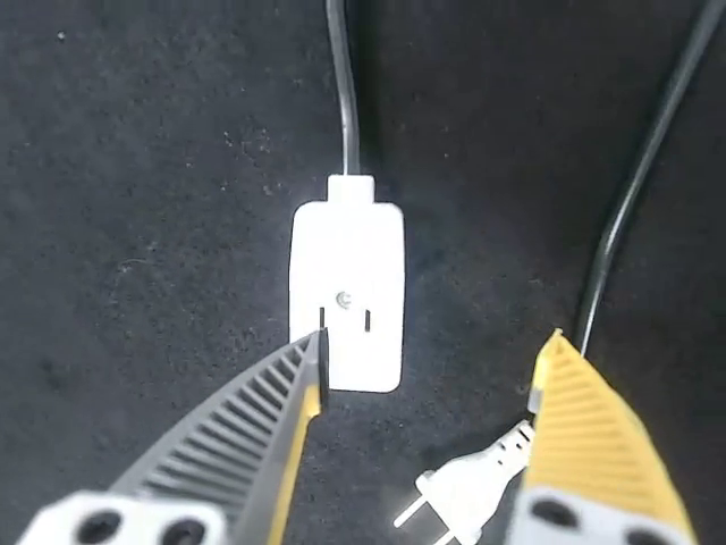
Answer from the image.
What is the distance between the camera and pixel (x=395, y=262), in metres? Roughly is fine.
About 0.13 metres from the camera.
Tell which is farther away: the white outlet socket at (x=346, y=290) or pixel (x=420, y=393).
Pixel (x=420, y=393) is the more distant one.
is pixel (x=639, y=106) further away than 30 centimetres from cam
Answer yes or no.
No.
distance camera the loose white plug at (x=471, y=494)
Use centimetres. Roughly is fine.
Close to 15 centimetres.
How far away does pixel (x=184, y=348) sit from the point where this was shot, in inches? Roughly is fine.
It's about 6 inches away.
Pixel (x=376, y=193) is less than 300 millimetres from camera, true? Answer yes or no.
Yes.
